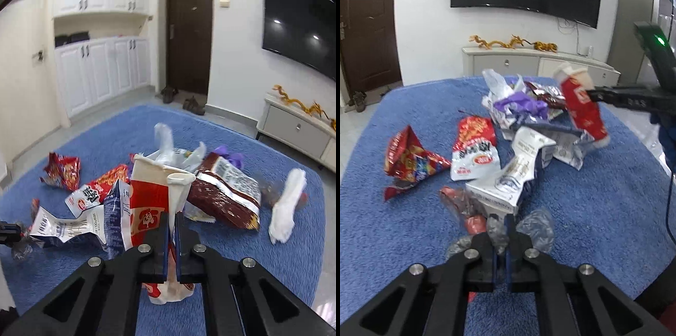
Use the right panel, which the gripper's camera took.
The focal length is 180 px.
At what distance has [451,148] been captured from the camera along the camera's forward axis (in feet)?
0.882

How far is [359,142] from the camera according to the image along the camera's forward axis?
264 mm

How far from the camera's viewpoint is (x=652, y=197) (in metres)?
0.237

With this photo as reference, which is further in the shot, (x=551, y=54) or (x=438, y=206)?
(x=551, y=54)

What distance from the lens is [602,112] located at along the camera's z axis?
0.418 meters

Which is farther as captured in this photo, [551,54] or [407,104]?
[551,54]

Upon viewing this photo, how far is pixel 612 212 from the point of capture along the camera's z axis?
212mm

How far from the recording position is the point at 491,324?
0.122 meters

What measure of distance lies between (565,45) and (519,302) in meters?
2.119

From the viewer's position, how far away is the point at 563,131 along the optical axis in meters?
0.237

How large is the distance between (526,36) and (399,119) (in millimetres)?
1633

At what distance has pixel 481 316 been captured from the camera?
0.416 feet

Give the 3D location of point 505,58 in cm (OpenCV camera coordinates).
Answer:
(-1.3, -89.6, 125.3)

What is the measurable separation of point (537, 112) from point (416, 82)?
1.630 metres

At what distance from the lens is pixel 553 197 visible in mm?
223

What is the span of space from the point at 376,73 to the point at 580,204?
98.83 inches

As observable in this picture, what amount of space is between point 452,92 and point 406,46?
1351mm

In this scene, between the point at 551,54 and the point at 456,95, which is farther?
the point at 551,54

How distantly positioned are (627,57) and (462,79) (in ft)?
6.942

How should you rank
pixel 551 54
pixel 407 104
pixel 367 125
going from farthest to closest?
pixel 551 54 → pixel 407 104 → pixel 367 125

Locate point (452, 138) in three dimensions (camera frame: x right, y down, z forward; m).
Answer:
(-0.092, -0.050, 0.287)

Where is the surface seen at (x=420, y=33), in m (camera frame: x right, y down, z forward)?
(-0.738, -1.173, 1.065)

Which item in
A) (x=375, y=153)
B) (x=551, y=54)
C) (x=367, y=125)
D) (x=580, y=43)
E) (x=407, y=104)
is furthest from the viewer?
(x=580, y=43)
